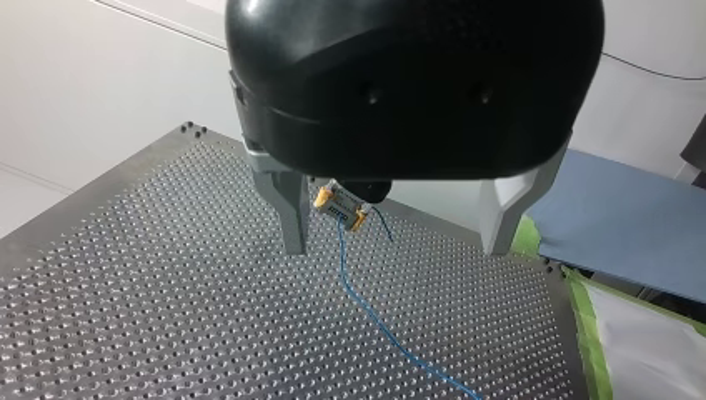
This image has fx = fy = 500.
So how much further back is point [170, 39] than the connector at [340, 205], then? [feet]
2.9
